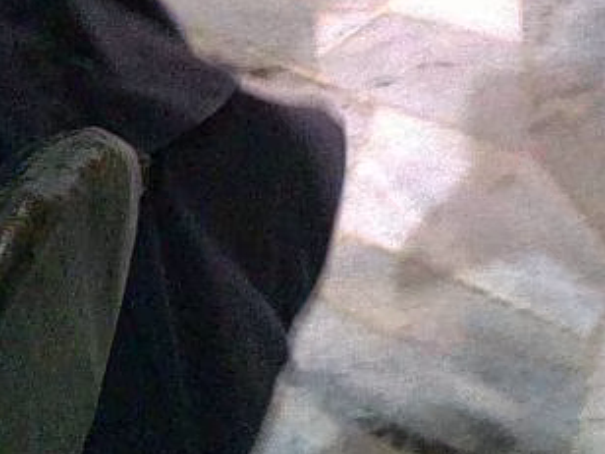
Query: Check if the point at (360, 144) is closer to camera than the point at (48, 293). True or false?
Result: false
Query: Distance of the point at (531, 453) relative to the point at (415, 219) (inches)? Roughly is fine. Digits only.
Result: 9
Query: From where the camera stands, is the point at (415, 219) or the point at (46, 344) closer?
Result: point at (46, 344)
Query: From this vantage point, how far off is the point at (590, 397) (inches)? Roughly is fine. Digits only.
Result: 27
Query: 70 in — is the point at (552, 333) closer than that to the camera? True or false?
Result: true
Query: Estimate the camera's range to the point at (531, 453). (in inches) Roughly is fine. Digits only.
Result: 27
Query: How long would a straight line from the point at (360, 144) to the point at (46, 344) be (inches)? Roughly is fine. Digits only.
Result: 30
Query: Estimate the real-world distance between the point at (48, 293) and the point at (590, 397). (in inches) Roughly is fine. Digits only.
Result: 27
